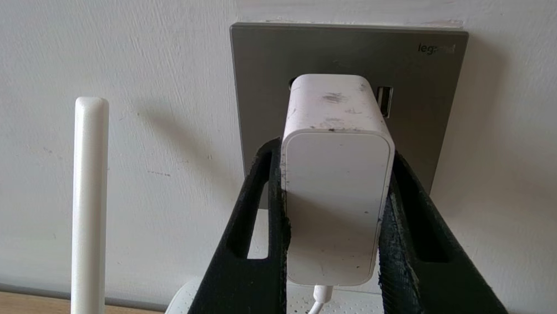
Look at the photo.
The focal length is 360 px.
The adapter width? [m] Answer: 0.030 m.
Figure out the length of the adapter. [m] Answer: 0.071 m.
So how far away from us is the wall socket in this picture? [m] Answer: 0.132 m.
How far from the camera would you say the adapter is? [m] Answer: 0.102 m.
